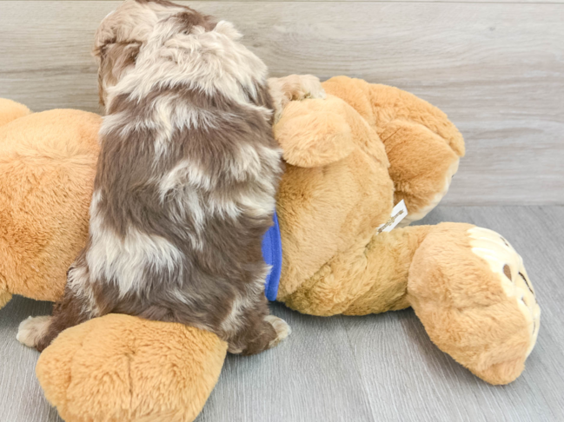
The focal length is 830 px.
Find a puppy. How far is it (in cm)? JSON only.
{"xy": [179, 180], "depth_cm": 61.6}
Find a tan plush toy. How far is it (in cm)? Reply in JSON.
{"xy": [319, 233], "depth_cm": 69.4}
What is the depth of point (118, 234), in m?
0.63
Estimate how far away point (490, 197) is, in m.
0.91
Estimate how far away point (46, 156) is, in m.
0.68
